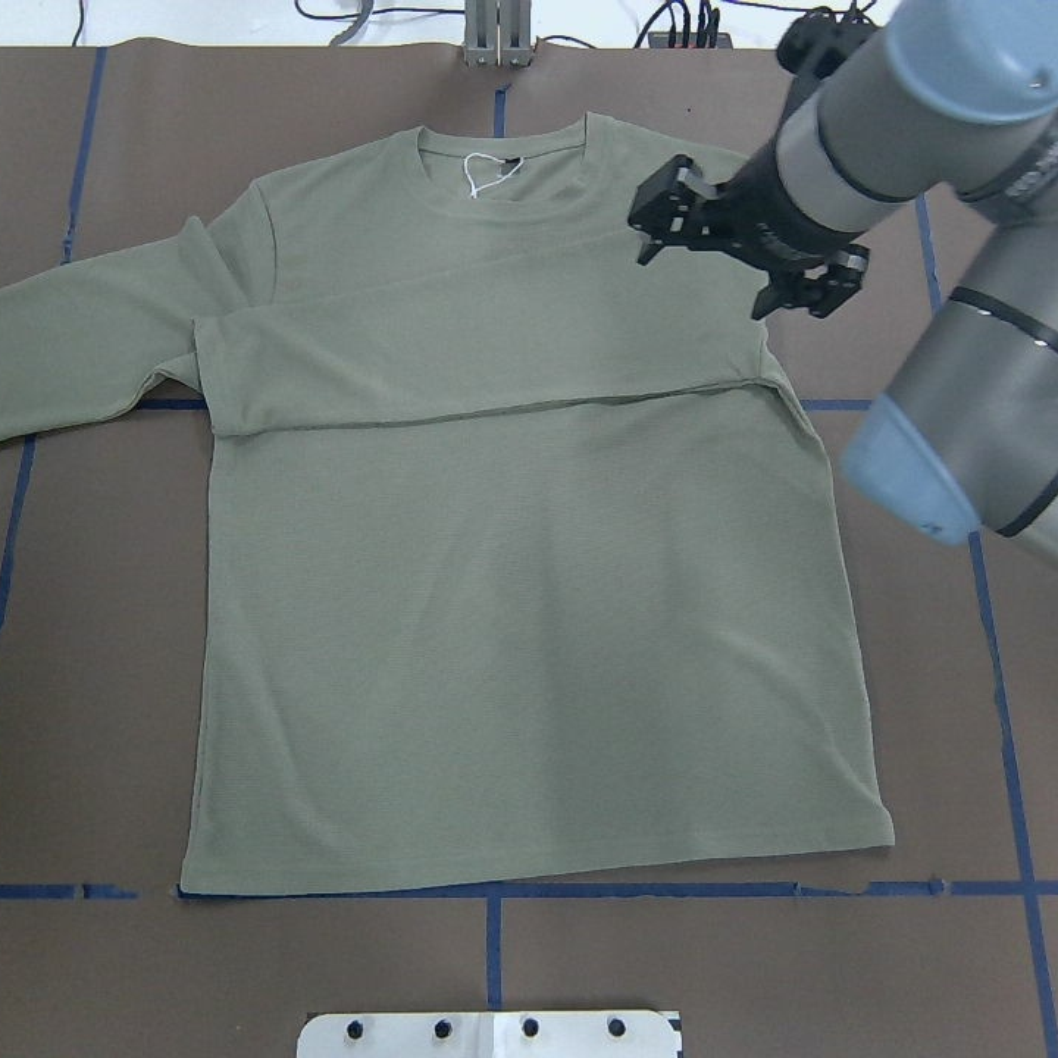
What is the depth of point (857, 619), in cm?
83.0
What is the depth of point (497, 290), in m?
0.933
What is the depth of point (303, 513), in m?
0.858
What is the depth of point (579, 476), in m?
0.873
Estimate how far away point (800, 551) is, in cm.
85.1
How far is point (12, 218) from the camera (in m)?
0.967
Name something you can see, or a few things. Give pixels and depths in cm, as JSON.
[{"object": "aluminium frame post", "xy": [497, 33], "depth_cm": 99.2}]
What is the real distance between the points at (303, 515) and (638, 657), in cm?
30.0
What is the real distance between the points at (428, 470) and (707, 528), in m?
0.239
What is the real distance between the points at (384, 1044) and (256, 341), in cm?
57.5
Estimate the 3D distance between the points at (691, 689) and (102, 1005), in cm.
48.7
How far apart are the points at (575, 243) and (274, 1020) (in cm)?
69.2
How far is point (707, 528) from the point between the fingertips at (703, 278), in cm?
21.8
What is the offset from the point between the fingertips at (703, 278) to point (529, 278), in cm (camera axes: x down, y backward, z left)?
-5.1, -20.8, 12.2
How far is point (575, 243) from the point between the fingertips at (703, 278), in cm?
25.3
